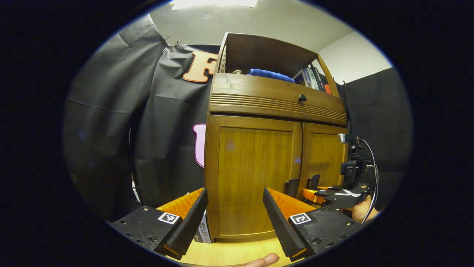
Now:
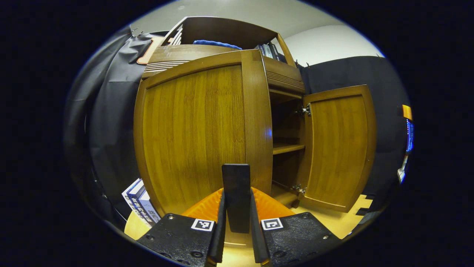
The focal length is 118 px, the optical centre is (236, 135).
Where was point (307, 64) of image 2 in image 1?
[343, 82]
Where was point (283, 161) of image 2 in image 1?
hidden
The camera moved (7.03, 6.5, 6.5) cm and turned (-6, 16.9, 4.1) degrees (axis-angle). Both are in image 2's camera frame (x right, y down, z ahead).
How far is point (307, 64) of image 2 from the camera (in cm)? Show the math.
Same point in image 1: (343, 82)
Lens distortion: too large to triangulate
Depth: about 92.7 cm
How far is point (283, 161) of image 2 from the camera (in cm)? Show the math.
Same point in image 1: hidden, so can't triangulate
Depth: about 54.0 cm
